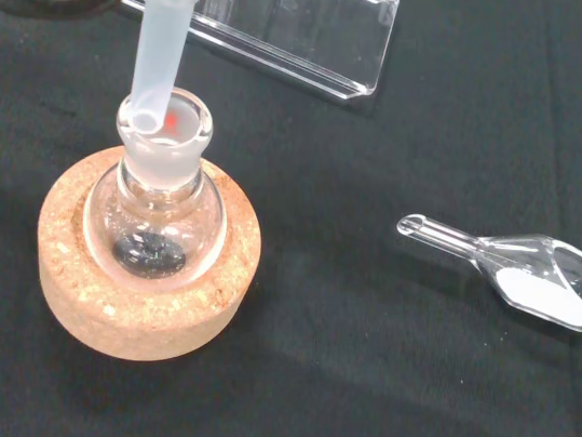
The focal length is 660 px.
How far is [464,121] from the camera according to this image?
370mm

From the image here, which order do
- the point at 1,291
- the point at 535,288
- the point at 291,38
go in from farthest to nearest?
1. the point at 291,38
2. the point at 535,288
3. the point at 1,291

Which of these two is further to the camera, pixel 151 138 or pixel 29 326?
pixel 29 326

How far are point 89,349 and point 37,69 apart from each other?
136mm

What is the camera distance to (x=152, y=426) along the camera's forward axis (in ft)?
0.755

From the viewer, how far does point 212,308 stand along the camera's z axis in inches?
8.98

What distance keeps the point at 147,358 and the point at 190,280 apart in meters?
0.034

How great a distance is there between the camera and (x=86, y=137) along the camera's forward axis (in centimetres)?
28.8

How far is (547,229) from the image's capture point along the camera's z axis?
0.342 m

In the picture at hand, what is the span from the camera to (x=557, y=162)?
0.374 metres

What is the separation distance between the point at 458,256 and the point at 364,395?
0.294ft

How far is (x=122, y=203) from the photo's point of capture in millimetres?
220

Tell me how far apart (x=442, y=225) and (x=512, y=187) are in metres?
0.071

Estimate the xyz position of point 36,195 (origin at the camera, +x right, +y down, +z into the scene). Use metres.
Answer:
(-0.101, -0.009, 0.265)

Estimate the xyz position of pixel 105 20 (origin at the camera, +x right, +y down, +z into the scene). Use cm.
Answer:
(-9.2, -9.9, 32.9)

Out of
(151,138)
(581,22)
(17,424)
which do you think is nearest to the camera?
(151,138)

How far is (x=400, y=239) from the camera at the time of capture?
0.309 meters

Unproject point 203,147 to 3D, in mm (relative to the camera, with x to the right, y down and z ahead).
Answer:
(-26, -21, 198)

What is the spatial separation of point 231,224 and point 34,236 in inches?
3.01

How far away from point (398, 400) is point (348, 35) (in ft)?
0.696

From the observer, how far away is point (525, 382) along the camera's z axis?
0.938 ft

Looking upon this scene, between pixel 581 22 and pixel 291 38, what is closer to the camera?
pixel 291 38
